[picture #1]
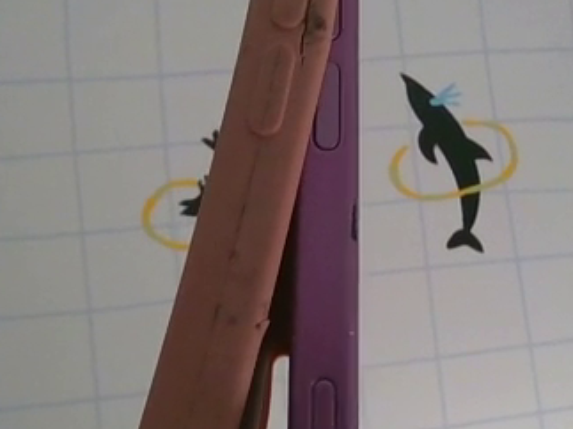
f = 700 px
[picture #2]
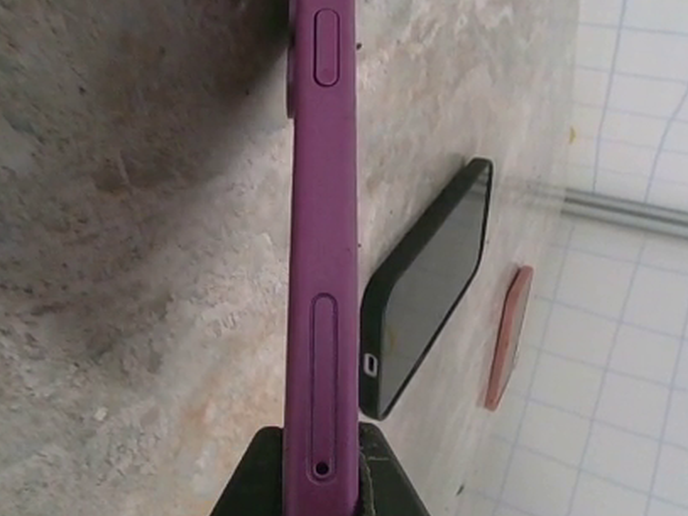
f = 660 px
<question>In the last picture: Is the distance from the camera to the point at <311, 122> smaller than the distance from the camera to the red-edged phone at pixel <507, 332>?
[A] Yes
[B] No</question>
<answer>[A]</answer>
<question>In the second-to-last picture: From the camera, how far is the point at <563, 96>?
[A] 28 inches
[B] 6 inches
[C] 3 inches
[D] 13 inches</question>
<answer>[A]</answer>
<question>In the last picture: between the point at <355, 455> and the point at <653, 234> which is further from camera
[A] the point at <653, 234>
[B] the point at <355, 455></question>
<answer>[A]</answer>
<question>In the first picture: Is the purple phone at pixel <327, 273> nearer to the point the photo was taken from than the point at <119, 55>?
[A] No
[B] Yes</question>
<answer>[B]</answer>
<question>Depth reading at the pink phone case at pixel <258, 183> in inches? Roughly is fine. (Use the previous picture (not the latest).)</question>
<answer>3 inches</answer>
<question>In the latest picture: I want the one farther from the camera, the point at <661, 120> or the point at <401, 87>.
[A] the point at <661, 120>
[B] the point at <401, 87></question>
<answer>[A]</answer>
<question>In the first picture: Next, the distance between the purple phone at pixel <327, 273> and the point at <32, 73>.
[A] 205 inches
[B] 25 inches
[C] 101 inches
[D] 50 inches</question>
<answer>[B]</answer>
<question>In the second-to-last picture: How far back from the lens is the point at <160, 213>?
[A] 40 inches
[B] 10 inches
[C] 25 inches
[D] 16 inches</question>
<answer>[C]</answer>
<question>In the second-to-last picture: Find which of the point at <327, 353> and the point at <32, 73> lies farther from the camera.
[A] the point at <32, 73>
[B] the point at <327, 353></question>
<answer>[A]</answer>
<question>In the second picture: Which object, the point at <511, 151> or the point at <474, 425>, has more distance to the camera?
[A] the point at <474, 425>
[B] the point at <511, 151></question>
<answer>[A]</answer>
